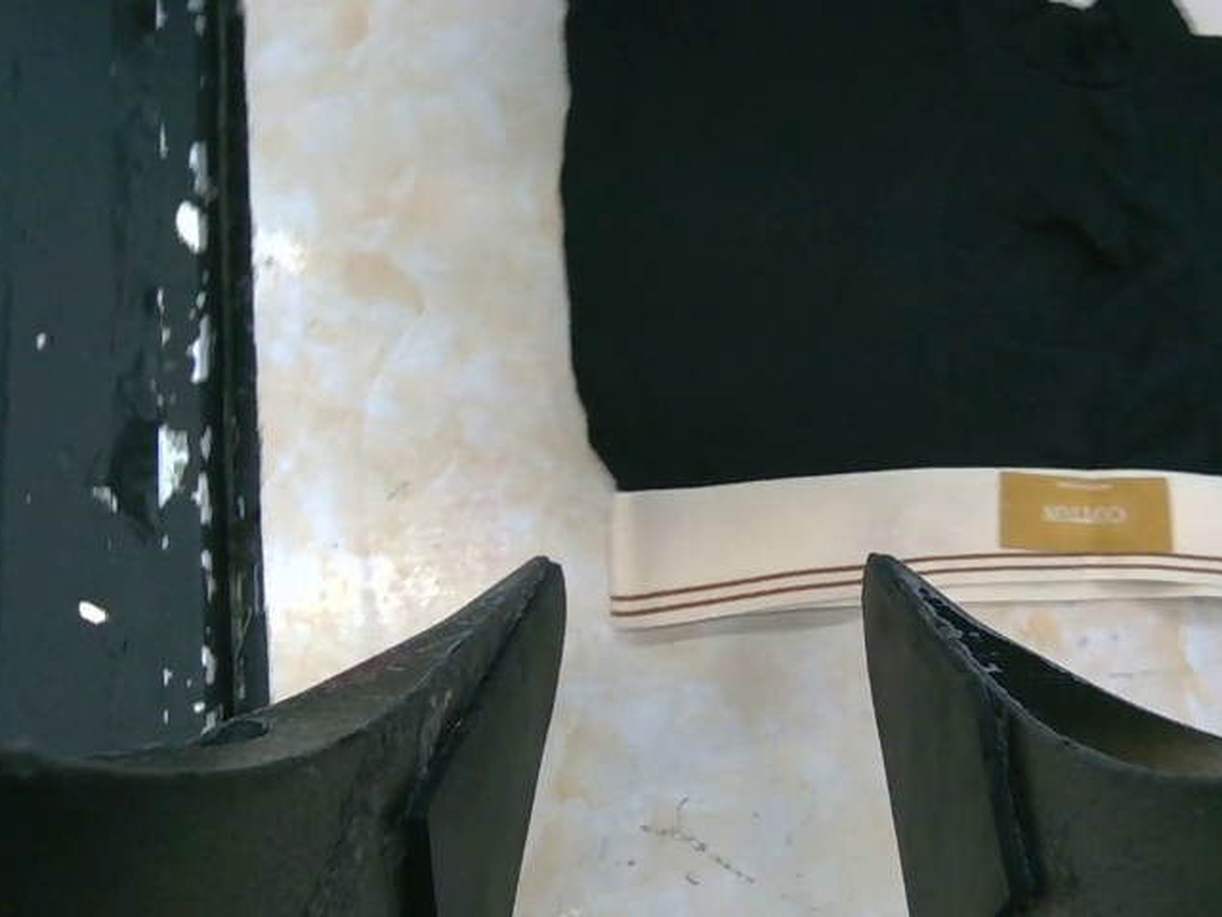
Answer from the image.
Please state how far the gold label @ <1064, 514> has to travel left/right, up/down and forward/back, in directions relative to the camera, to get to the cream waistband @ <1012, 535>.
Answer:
left 1.7 centimeters / down 0.6 centimeters / back 0.4 centimeters
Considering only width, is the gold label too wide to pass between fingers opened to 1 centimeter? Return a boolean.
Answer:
true
